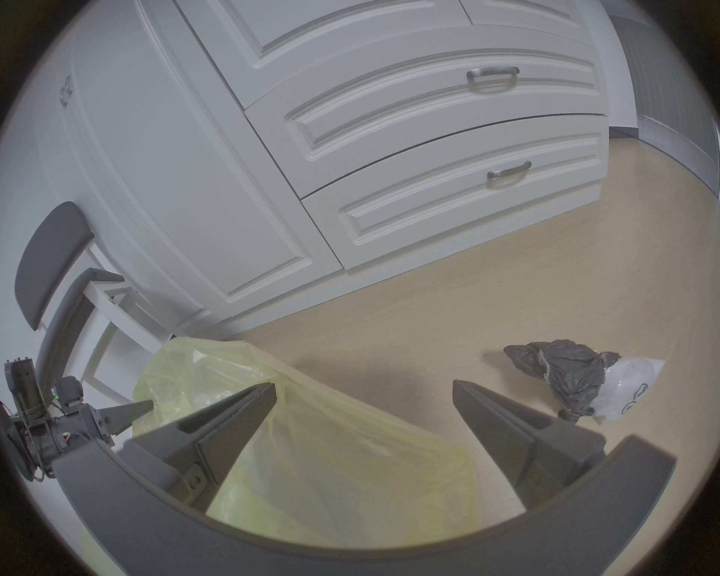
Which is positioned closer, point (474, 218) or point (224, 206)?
point (224, 206)

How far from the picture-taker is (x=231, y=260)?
1.326ft

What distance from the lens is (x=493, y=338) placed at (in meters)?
0.279

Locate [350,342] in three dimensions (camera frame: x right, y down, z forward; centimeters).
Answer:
(-2.1, 11.6, 40.5)

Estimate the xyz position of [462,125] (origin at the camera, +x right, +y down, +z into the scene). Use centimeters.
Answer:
(17.1, -27.2, 24.1)

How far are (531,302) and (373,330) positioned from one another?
31.3 cm

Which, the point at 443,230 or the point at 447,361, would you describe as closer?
the point at 447,361

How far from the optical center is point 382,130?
254mm

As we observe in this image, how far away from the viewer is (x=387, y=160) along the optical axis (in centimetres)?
28.8

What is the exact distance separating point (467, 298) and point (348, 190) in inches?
11.84

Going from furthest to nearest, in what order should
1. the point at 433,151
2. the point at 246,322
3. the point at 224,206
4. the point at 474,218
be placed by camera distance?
the point at 246,322
the point at 474,218
the point at 224,206
the point at 433,151

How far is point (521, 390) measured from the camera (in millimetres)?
208

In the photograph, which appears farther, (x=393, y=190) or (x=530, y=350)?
(x=393, y=190)

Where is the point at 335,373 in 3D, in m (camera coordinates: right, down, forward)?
(-0.049, 0.169, 0.367)

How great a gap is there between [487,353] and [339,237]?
34.1 cm

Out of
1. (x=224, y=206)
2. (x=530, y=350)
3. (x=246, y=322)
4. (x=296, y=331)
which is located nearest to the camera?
(x=530, y=350)

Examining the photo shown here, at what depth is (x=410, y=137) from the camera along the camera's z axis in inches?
10.31

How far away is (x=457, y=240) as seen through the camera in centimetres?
41.0

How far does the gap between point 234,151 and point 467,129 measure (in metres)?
0.399

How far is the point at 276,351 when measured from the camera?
0.480 meters

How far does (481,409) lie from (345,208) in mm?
352

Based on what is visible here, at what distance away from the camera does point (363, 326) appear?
1.376 ft

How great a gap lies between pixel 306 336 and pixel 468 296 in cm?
38.2
